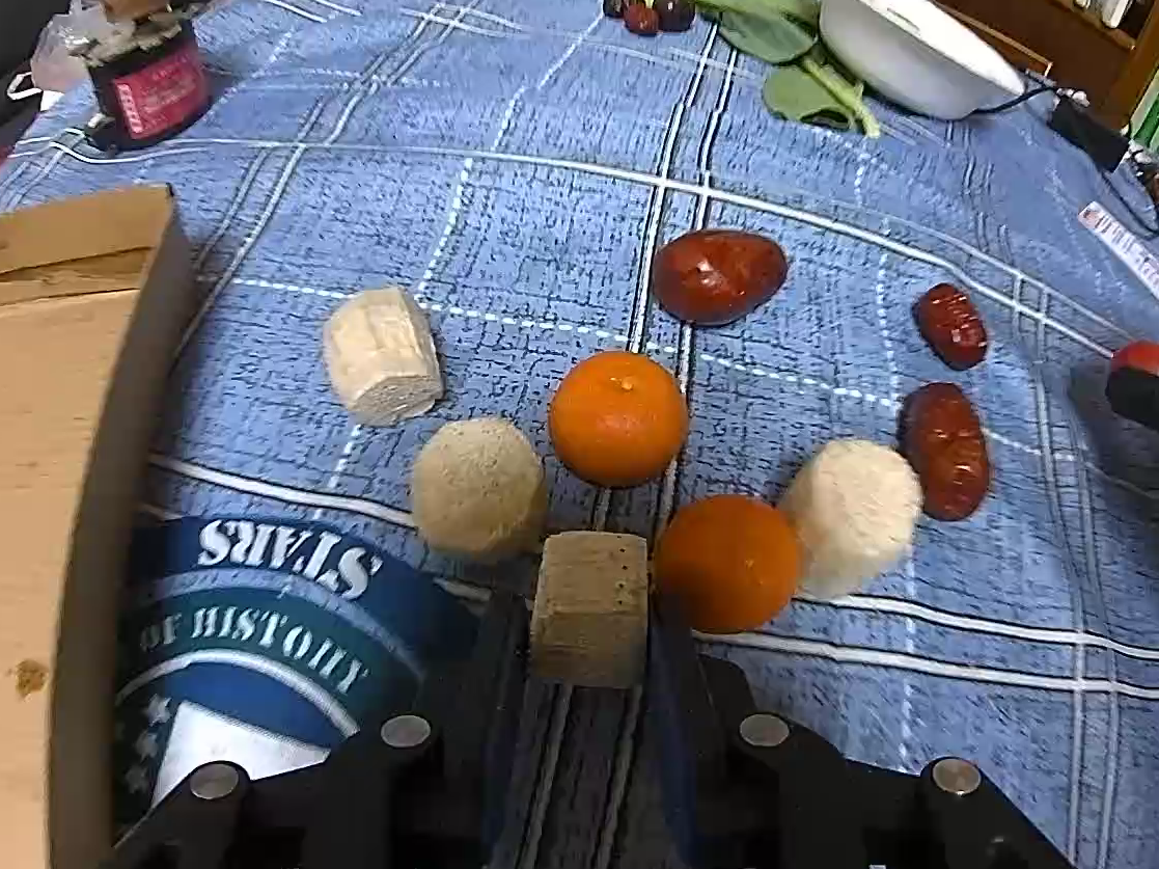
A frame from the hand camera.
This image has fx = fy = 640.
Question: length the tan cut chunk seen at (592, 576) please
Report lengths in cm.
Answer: I make the tan cut chunk seen at (592, 576) about 2.9 centimeters.

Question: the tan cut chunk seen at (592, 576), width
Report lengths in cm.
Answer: I'd estimate 1.9 centimeters.

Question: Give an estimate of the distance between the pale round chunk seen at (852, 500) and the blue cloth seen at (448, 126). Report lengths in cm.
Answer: Roughly 21.5 centimeters in a straight line.

